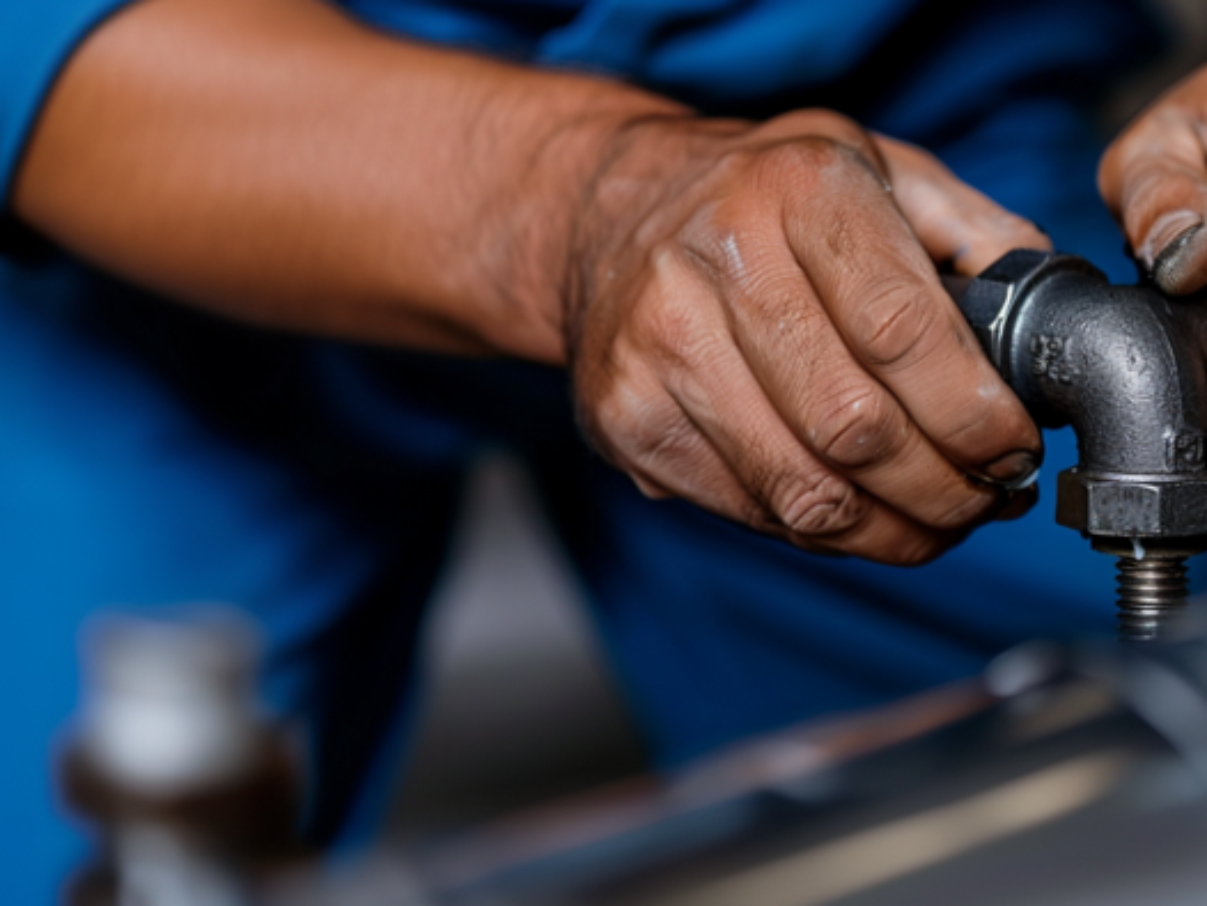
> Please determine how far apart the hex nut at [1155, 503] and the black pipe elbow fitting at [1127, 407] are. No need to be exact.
My estimate is 22 millimetres.
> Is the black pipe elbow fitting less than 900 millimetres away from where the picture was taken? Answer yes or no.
yes
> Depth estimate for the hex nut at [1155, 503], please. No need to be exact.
That's 541 millimetres.
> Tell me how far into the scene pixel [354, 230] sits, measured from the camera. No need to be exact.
I'd say 663 millimetres.
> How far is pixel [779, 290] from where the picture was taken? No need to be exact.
I'd estimate 541 millimetres.
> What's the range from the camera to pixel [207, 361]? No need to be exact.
811 millimetres.
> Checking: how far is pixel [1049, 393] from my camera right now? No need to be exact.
The camera is 548 millimetres from pixel [1049, 393].
